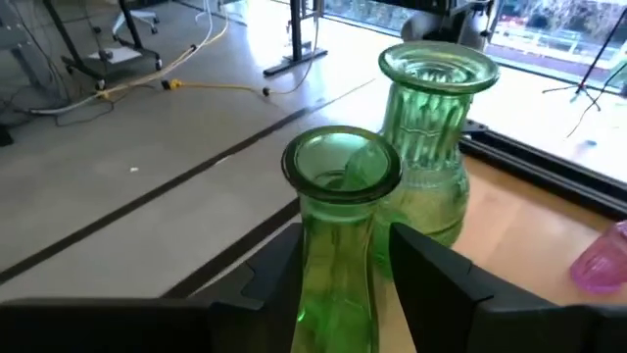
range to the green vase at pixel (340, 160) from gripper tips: 2.6 centimeters
